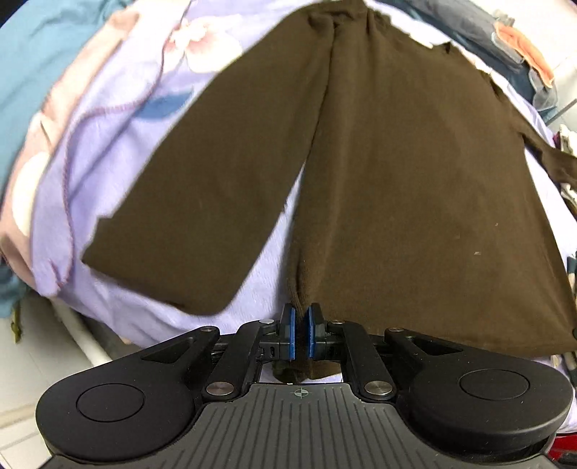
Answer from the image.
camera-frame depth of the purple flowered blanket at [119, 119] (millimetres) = 159
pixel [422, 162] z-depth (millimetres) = 236
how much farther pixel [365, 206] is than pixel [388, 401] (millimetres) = 147
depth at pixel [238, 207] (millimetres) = 180
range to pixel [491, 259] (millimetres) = 229
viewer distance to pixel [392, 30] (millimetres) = 312
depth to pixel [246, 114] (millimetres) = 201
